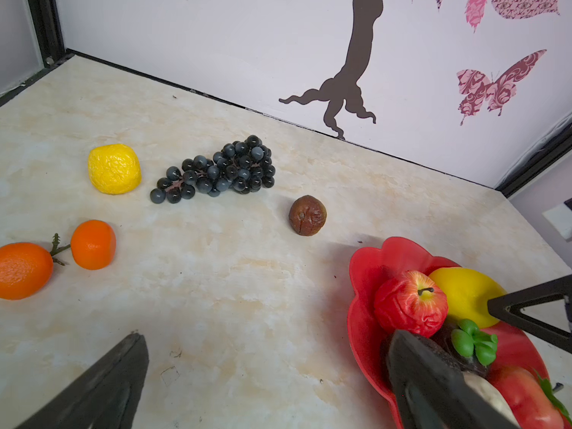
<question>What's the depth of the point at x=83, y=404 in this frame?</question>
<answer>0.062 m</answer>
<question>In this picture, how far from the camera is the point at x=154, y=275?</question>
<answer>0.254 m</answer>
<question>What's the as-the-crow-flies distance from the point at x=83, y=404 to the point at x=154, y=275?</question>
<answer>0.210 m</answer>
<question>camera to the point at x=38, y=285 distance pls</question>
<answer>0.196 m</answer>
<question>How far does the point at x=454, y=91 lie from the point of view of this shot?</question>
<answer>0.627 m</answer>
